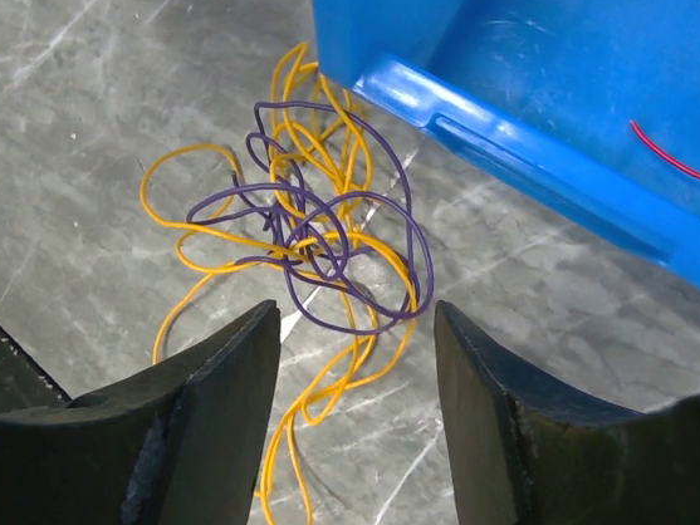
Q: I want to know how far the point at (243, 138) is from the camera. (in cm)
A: 22.3 cm
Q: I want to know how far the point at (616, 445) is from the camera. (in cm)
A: 4.1 cm
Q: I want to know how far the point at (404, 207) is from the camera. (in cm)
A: 20.2 cm
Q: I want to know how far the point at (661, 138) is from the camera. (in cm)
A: 16.6 cm
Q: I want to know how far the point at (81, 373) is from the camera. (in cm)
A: 26.9 cm
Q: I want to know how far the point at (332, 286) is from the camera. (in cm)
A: 20.9 cm
